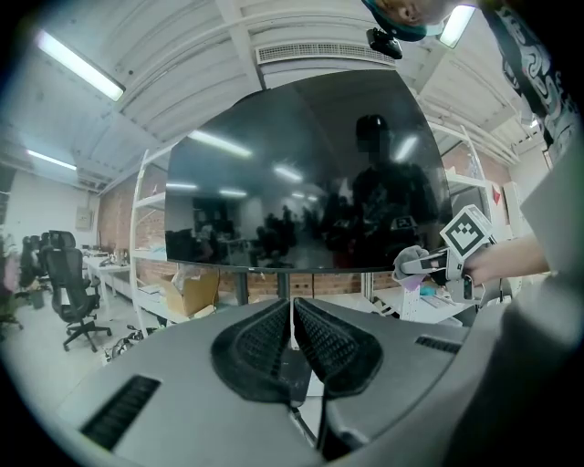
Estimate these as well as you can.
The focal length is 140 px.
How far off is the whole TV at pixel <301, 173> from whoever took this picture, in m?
~0.402 m
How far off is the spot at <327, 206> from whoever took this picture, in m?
~0.379 m
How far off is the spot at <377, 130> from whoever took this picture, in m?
~0.319 m
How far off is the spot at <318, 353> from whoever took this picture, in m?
~0.074 m
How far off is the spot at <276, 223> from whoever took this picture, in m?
~0.434 m
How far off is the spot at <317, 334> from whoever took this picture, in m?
~0.076 m
